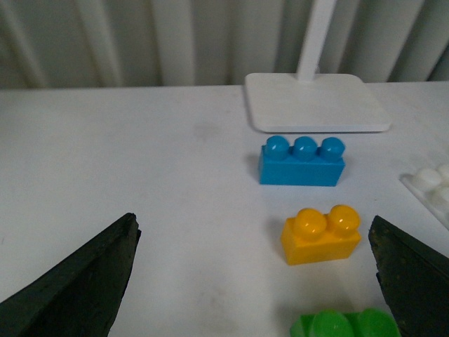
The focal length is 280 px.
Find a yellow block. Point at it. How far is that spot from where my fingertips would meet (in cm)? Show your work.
Where the fingertips would meet: at (252, 223), depth: about 10.2 cm
Yellow block: at (313, 236), depth: about 24.6 cm
Ahead = object depth - fingertip depth = 24.6 - 10.2 = 14.4 cm
Right of the fingertips: about 6.9 cm
Down from the fingertips: about 3.8 cm
Distance = sqrt(ahead^2 + right^2 + down^2) = sqrt(14.4^2 + 6.9^2 + 3.8^2) = 16.4 cm
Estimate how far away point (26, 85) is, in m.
0.592
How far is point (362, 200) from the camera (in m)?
0.342
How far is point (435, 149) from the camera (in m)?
0.418
